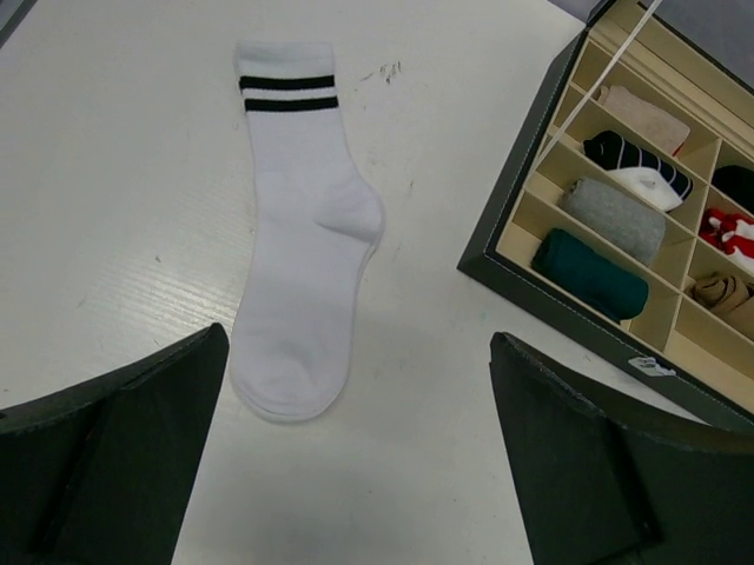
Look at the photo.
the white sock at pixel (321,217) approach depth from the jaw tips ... 18 cm
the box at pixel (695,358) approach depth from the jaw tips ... 14 cm
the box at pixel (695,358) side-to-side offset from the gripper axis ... Right 30 cm
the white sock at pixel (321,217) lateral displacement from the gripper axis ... Left 4 cm
